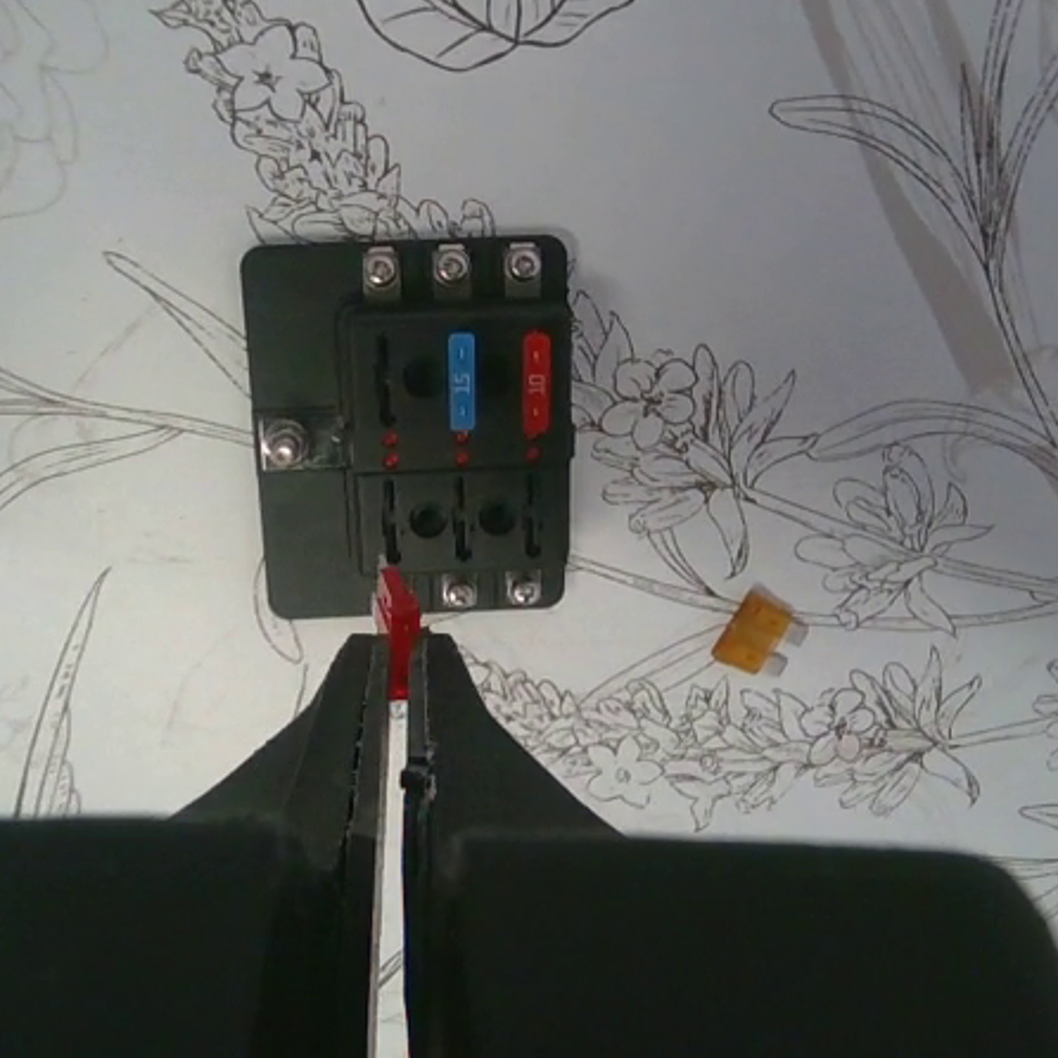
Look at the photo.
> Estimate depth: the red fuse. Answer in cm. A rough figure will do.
14cm.
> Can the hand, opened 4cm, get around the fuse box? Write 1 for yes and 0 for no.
0
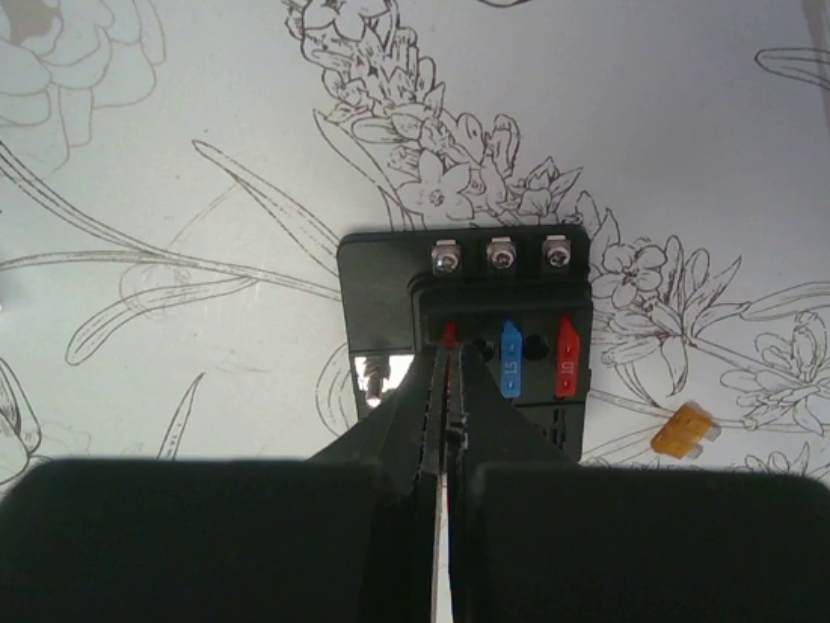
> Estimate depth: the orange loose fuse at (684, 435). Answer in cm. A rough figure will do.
20cm.
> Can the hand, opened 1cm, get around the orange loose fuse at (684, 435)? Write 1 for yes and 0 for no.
0
